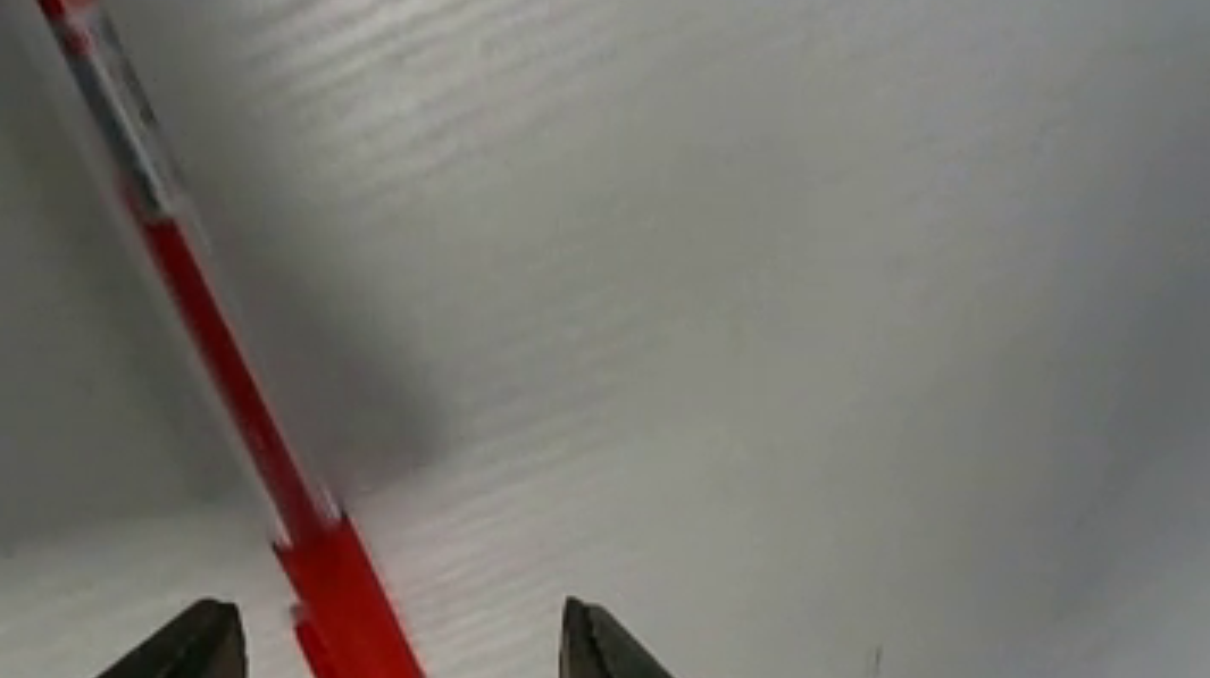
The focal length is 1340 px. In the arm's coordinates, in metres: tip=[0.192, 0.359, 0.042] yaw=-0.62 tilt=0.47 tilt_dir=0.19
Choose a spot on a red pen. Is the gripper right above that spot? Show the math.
Red pen: at (359, 652)
Spot straight below the gripper: (340, 516)
Gap right in the image ≈ 0.001 m
Gap up in the image ≈ -0.022 m
Image right, in the arm's axes = (cos(yaw), sin(yaw)) = (cos(-0.62), sin(-0.62)) = (0.814, -0.581)
Image up, in the arm's axes = (-sin(yaw), cos(yaw)) = (0.581, 0.814)
Move = gap right × image right + gap up × image up = 0.001 × (0.814, -0.581) + (-0.022) × (0.581, 0.814) = (-0.012, -0.018) m
Goal = tip + move = (0.192, 0.359) + (-0.012, -0.018) = (0.180, 0.341) m
Distance to move = √((-0.012)² + (-0.018)²) = 0.022 m
Lined up (within 0.02 m)? 0.022 ≥ 0.02, so no
